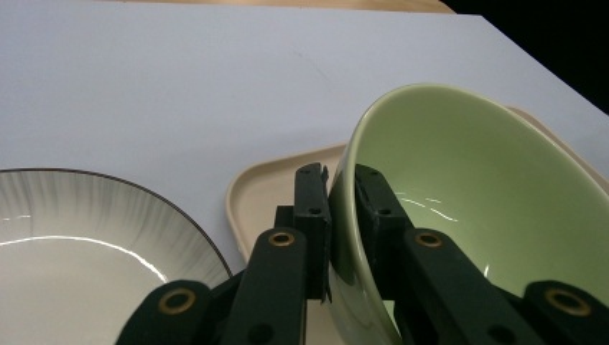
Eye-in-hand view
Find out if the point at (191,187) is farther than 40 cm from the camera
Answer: nope
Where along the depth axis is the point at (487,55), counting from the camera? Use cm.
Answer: The camera is 47.7 cm from the point at (487,55).
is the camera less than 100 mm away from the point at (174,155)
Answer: nope
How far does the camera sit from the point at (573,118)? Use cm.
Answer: Depth: 42.3 cm.
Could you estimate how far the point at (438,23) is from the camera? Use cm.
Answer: The camera is 50.0 cm from the point at (438,23).
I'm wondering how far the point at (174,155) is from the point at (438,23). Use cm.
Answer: The distance is about 48.1 cm.
